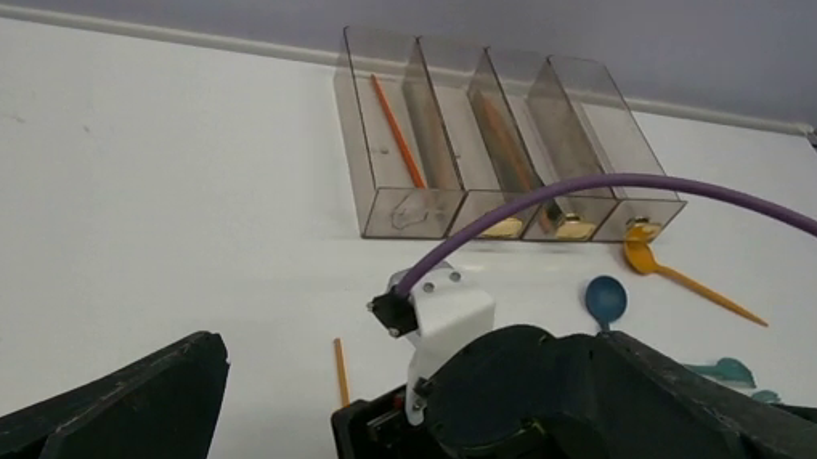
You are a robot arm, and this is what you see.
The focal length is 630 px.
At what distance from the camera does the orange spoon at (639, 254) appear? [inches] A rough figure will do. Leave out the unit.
24
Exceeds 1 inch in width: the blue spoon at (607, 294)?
Yes
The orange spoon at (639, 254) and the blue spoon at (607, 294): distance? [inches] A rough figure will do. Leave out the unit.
3
